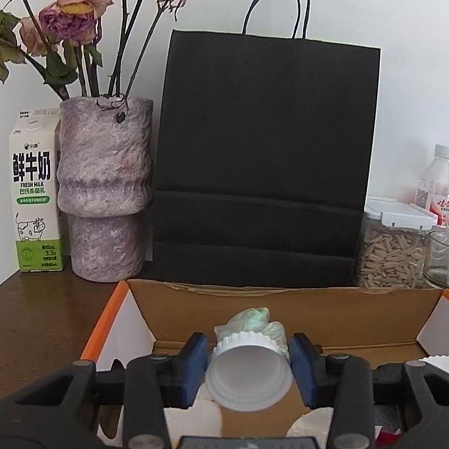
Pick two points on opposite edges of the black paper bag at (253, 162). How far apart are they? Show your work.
Real size ~ 25.4 cm
Endpoints: (156, 155), (369, 171)
Size in pixels = sqrt((369 - 156)**2 + (171 - 155)**2) = 214 px
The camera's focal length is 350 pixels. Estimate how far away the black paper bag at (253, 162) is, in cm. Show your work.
Depth = focal length * real size / size in pixels = 350 * 25.4 / 214 = 41.5 cm
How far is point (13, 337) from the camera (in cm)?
30.5
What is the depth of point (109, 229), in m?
0.429
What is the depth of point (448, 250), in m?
0.421
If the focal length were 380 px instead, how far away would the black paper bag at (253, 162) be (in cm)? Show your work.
Depth = focal length * real size / size in pixels = 380 * 25.4 / 214 = 45.1 cm
